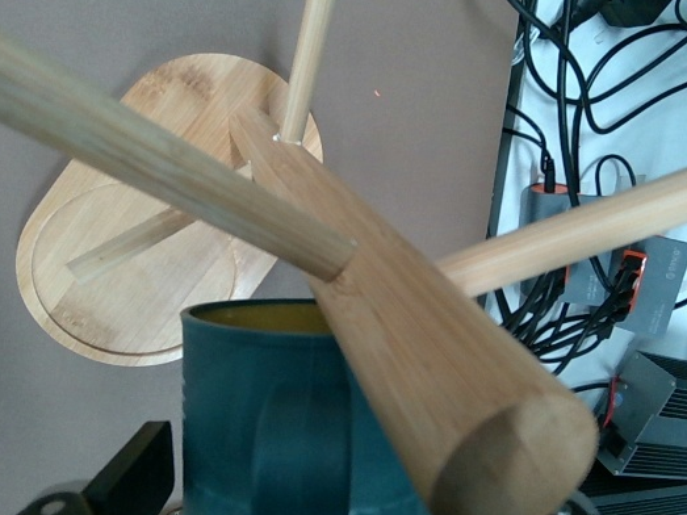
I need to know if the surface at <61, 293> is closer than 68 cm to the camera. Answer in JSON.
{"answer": true}
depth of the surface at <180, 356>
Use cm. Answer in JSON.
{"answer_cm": 35.7}
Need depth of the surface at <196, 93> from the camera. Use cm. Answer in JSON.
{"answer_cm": 29.4}
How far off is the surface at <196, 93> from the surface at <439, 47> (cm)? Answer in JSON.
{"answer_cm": 16.0}
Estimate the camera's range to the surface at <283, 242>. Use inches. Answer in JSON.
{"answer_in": 3.6}
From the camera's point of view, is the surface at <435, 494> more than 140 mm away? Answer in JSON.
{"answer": false}
